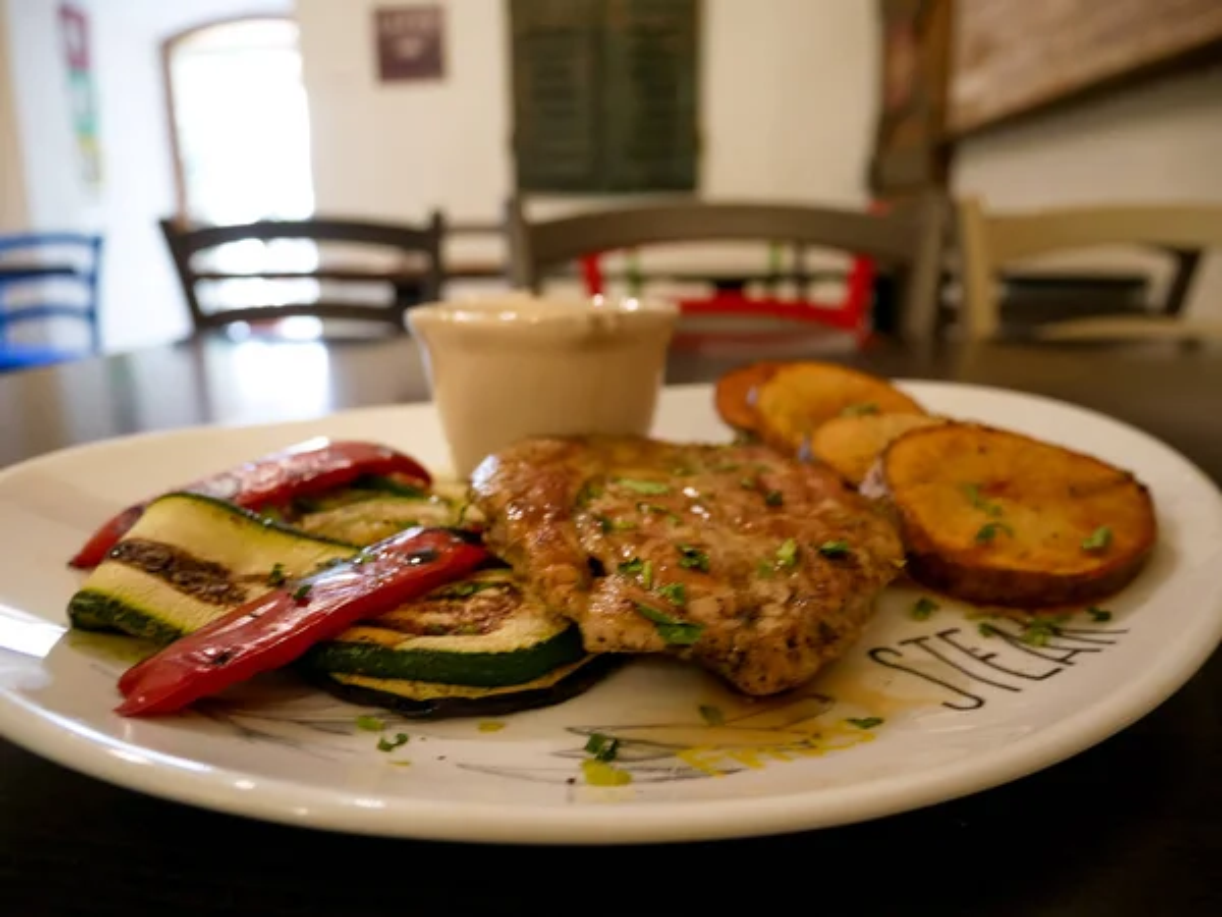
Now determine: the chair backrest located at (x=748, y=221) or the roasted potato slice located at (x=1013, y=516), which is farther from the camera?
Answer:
the chair backrest
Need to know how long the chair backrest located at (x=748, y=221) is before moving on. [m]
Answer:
~0.348 m
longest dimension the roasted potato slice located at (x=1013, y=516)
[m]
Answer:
~0.083 m
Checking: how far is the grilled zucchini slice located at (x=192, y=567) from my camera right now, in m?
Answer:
~0.339 m
